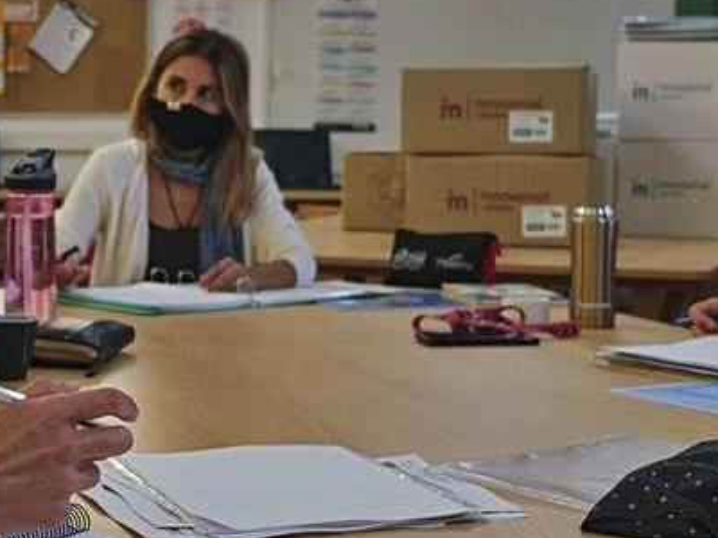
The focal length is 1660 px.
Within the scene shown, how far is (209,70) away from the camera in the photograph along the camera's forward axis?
3.68 metres

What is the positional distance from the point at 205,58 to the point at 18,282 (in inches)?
49.5

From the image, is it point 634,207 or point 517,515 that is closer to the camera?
point 517,515

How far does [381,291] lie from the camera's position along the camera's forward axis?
10.2 ft

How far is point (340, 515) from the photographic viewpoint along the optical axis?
1441 millimetres

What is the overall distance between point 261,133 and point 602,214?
13.5 ft

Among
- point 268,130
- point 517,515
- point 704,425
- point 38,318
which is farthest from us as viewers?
point 268,130

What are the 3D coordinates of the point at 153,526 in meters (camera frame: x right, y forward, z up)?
(-0.17, 1.39, -0.22)

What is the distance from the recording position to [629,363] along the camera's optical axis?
2.38m

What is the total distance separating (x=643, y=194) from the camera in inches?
191

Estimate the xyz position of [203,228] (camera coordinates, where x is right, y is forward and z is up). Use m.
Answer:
(-0.35, 3.71, 0.09)

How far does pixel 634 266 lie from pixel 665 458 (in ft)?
8.00

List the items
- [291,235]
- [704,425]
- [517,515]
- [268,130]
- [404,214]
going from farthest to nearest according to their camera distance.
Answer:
[268,130], [404,214], [291,235], [704,425], [517,515]

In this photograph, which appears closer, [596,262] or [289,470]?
[289,470]

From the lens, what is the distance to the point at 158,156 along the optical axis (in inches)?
147

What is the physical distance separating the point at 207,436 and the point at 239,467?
0.18 metres

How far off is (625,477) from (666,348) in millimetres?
908

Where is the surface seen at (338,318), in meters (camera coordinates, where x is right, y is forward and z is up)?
(-0.04, 2.81, -0.08)

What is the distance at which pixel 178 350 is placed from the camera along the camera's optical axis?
2407 millimetres

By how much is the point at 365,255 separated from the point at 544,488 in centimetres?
256

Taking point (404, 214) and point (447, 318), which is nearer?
point (447, 318)

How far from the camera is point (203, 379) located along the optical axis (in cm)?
215

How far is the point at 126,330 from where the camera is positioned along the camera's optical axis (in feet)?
7.73
